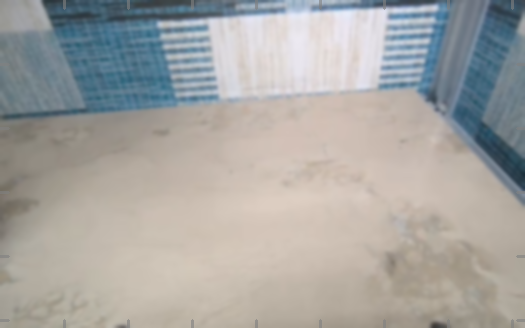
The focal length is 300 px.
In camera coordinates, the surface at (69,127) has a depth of 440 mm.
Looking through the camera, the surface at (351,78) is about 462 mm away.
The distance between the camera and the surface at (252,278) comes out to 235 mm.
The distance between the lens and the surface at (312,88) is 468 mm.
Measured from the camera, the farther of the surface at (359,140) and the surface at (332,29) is the surface at (332,29).
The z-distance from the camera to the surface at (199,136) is 396 mm.
